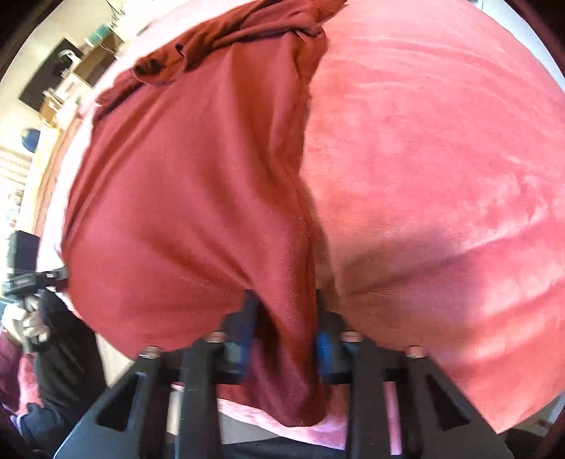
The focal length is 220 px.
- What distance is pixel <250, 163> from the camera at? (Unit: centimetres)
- 13.4 centimeters
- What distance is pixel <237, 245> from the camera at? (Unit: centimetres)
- 12.7 centimeters
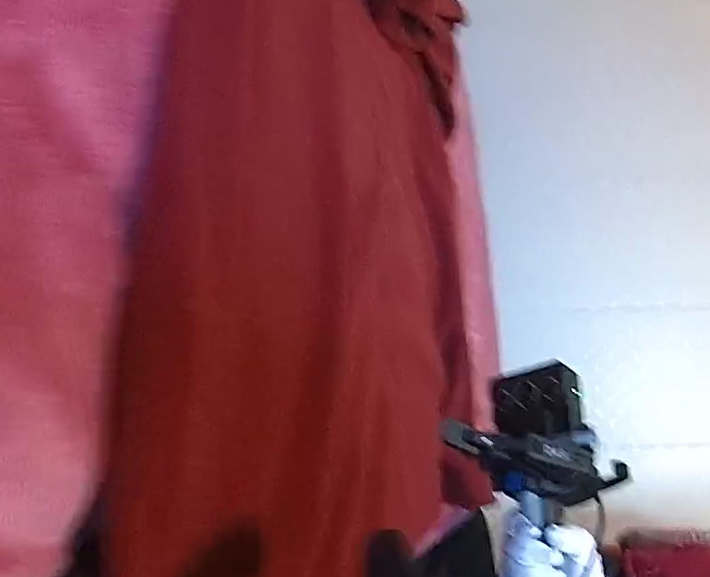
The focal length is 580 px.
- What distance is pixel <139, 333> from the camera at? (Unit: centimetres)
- 11.9 centimeters
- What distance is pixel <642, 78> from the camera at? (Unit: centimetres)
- 157.4 centimeters
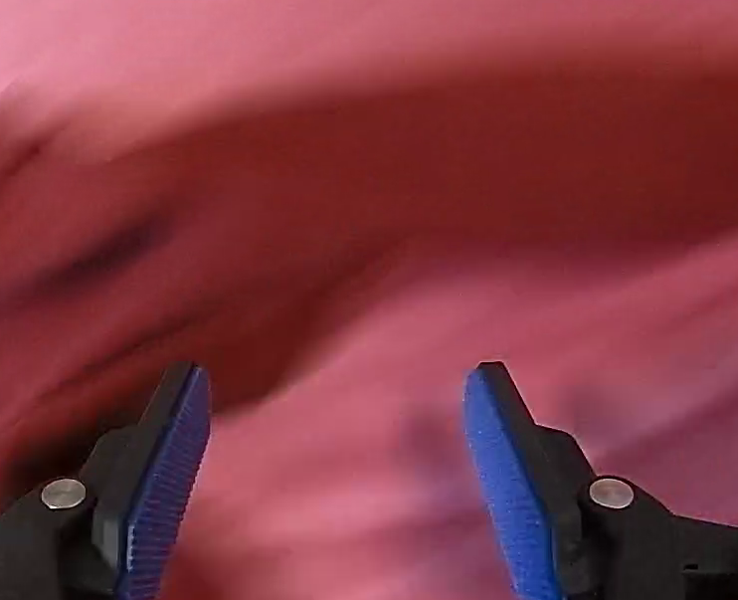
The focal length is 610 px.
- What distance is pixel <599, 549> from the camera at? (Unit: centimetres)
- 7.7 centimeters
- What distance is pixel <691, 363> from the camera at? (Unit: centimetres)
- 16.4 centimeters
